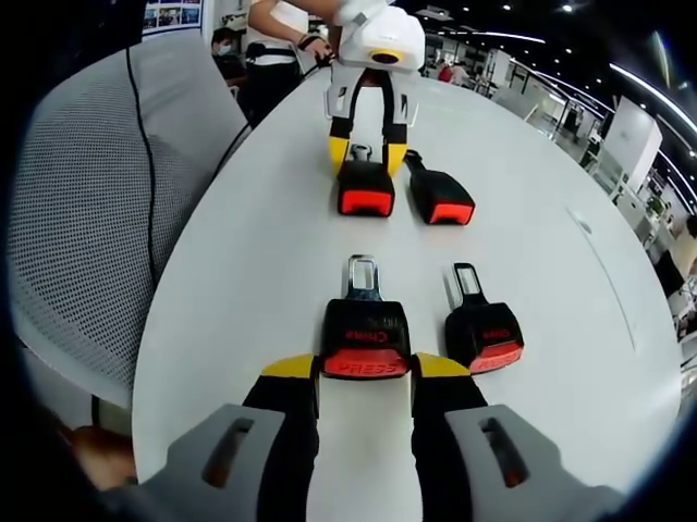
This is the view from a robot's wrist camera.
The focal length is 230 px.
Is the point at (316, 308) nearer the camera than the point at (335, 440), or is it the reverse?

the point at (335, 440)

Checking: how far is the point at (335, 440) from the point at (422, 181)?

9.7in

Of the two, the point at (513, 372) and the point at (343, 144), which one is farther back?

the point at (343, 144)

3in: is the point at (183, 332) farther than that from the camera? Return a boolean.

true

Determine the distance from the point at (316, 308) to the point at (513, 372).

6.6in

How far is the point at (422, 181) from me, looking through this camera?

9.2in

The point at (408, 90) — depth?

7.3in

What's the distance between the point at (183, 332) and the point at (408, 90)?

11.8in

